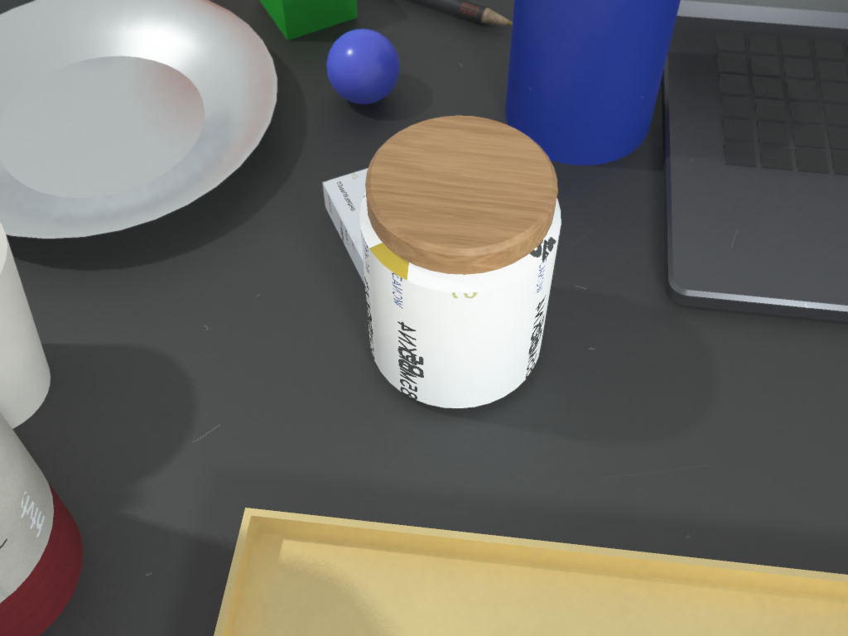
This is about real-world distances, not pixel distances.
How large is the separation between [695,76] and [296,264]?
257mm

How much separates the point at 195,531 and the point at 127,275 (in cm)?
14.8

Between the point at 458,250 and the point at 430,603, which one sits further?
the point at 430,603

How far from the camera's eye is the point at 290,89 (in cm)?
57.9

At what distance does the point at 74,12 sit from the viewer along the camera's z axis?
59.6cm

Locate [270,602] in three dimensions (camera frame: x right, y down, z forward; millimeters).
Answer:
(-62, 114, 394)

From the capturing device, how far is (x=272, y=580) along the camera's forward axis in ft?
1.312

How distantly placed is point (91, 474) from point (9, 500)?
9.4cm

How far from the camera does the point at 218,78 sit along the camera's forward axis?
0.572 metres

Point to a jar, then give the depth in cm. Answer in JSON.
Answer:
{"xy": [458, 258], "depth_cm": 36.3}

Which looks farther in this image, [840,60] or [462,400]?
[840,60]

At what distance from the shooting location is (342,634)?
15.23 inches

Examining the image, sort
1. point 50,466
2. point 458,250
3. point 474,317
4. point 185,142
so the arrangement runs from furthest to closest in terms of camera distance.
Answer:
point 185,142 → point 50,466 → point 474,317 → point 458,250

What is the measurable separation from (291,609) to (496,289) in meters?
0.152

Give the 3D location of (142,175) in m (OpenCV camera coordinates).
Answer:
(-0.153, -0.078, 0.533)

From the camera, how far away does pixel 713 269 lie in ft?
1.585

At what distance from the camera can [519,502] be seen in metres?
0.423

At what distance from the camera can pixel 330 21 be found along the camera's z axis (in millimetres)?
610
